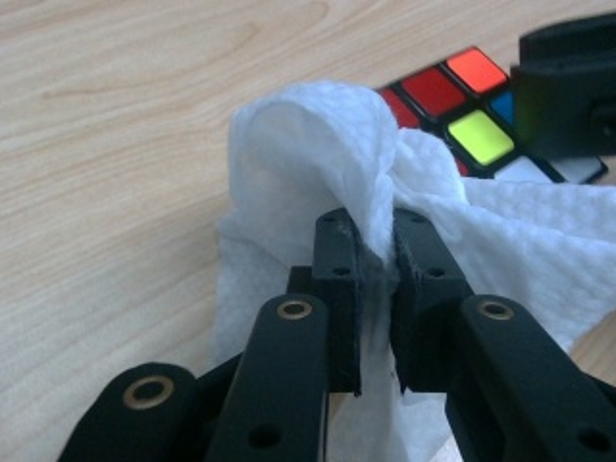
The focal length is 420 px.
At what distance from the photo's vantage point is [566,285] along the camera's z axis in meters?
0.080

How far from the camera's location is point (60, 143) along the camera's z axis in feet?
0.533

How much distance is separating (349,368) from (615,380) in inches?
4.90

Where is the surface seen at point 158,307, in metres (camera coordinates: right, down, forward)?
(-0.048, 0.025, 0.137)

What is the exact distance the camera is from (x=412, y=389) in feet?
0.241

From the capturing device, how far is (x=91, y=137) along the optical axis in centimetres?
16.5

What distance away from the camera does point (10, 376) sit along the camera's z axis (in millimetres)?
124

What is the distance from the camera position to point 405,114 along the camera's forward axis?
0.112m

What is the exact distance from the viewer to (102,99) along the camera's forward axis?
175 mm

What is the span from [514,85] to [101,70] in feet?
0.537

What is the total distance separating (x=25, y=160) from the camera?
0.516 ft

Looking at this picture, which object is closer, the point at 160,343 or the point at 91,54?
the point at 160,343

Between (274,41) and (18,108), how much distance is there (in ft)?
0.364

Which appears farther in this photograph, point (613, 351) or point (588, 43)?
point (613, 351)

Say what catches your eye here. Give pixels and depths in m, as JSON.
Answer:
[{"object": "bunched white wipe", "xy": [538, 247], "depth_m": 0.078}]

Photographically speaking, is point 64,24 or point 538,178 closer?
point 538,178

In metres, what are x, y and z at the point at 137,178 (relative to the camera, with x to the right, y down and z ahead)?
(-0.063, -0.020, 0.159)
